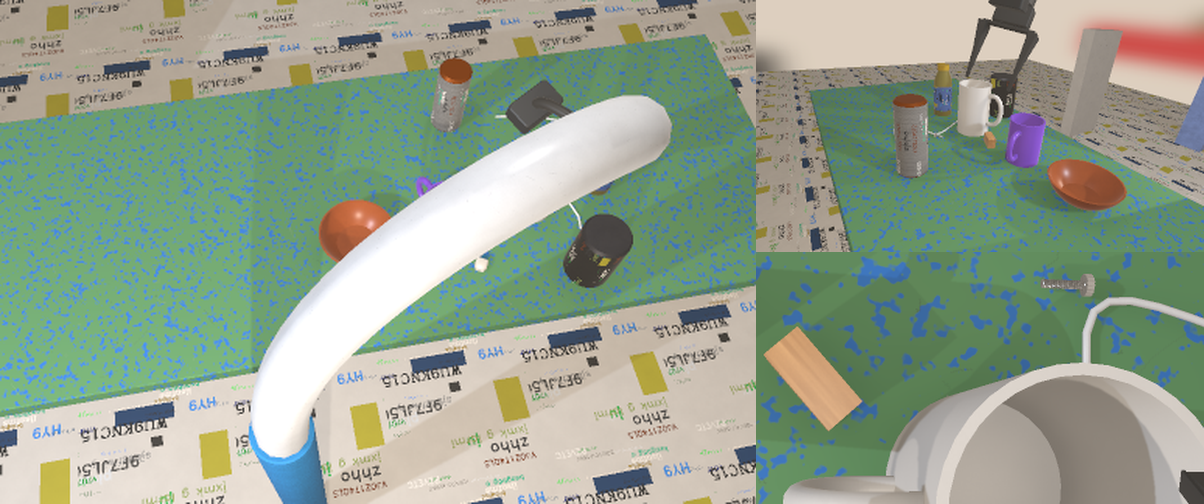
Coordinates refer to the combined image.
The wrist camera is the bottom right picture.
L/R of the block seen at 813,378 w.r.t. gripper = Left
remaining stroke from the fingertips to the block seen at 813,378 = 0.101 meters
